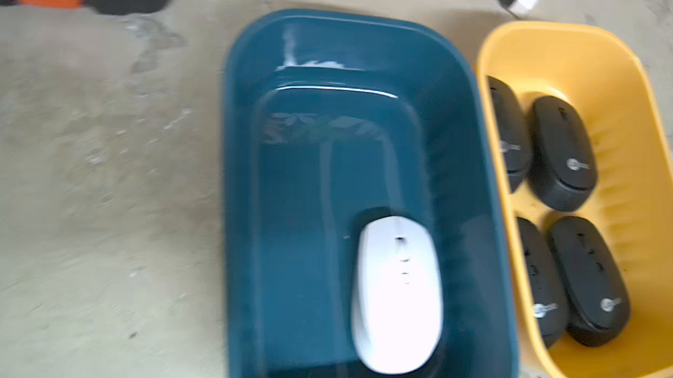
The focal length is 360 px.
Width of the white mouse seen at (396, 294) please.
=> 61 millimeters
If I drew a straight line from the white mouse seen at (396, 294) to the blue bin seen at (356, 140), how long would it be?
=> 112 millimeters
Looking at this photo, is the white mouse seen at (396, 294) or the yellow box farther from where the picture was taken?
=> The yellow box
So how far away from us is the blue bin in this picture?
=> 280 millimeters
